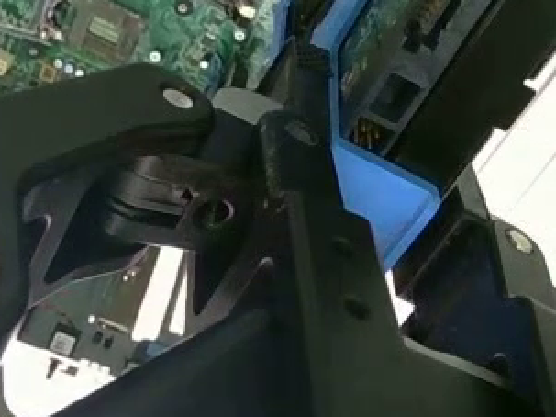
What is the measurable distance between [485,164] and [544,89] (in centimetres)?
7.0

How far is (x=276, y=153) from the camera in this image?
113mm

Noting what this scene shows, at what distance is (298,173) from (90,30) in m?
0.392

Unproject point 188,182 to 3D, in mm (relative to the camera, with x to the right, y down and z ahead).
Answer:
(-14, -4, 115)

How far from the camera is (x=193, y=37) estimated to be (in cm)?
46.3

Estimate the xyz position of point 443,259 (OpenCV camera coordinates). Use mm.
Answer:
(31, 10, 136)

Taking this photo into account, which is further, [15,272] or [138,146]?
[138,146]

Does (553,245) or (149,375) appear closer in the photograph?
(149,375)

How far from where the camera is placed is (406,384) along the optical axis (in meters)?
0.077

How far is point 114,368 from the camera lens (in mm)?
432

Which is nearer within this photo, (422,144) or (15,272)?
(15,272)

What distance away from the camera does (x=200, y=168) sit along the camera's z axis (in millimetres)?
114

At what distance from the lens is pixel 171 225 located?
114mm

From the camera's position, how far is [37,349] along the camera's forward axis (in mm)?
411

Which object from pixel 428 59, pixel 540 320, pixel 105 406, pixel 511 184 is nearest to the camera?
pixel 105 406

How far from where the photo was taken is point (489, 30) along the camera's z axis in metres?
0.113

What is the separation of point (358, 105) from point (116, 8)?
362 mm

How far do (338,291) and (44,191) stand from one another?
39 mm

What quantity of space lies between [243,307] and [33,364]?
13.68 inches

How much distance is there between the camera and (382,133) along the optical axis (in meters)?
0.128

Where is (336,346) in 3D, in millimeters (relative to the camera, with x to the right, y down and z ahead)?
(6, 14, 78)

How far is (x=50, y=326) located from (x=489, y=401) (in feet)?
1.222

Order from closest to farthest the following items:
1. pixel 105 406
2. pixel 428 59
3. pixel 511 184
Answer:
pixel 105 406, pixel 428 59, pixel 511 184
